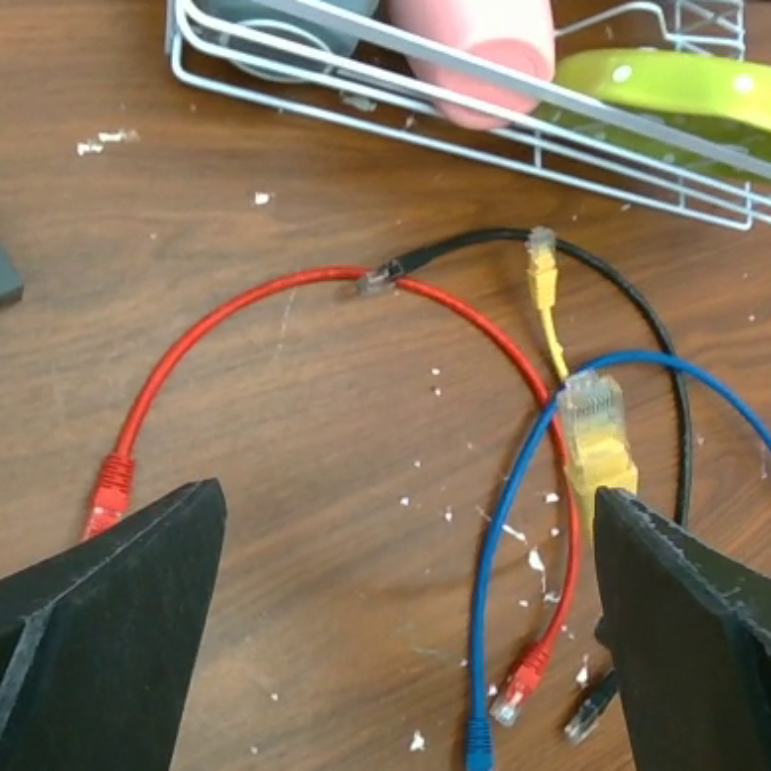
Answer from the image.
[request] To drag a selection box from the center of the yellow plug located at (x=591, y=411) to the center of the red plug located at (x=526, y=678) in top-origin pixel coordinates, would the y displacement be negative or positive?
[reply] positive
[request] Does dragging the red plug located at (x=526, y=678) rightward take it away from the middle of the image?
[reply] yes
[request] If someone said the red plug located at (x=526, y=678) is nearer the camera than the yellow plug located at (x=591, y=411), would they be right or wrong?
[reply] wrong
[request] If a ripple spread out evenly in all directions from the camera, which object would it pass second, the red plug located at (x=526, y=678) or the yellow plug located at (x=591, y=411)?
[reply] the red plug
